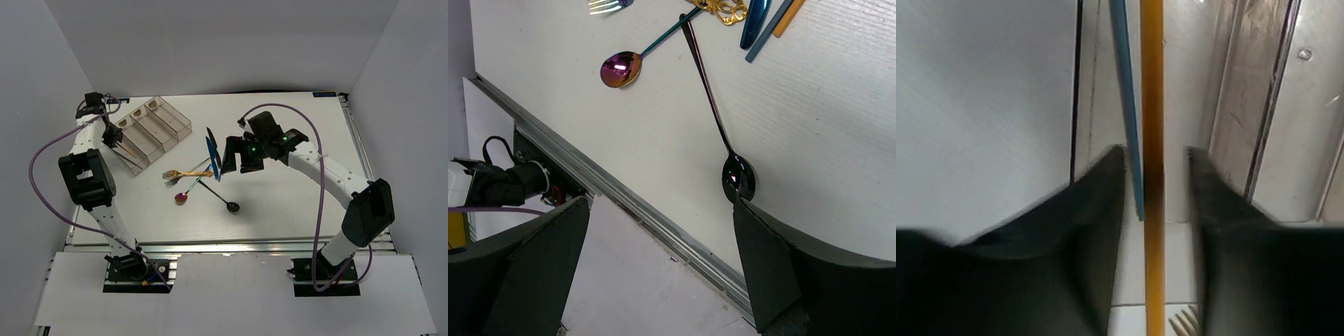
The tan chopstick at <1149, 30> is located 4 cm from the end effector's fingertips.
